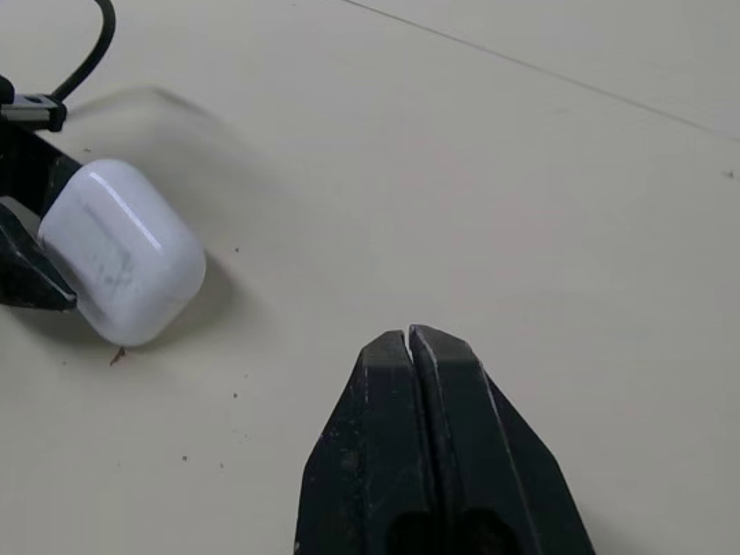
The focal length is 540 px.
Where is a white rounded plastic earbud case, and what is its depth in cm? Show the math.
Pixel: (122, 249)
Opposite edges: (64, 187), (173, 316)
Size in the image = sqrt((173 - 64)^2 + (316 - 187)^2) = 169 px
True size: about 5.1 cm
Depth = focal length * true size / size in the image = 540 * 5.1 / 169 = 16.3 cm
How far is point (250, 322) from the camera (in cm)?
16.6
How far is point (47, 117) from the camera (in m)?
0.197
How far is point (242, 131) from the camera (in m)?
0.230
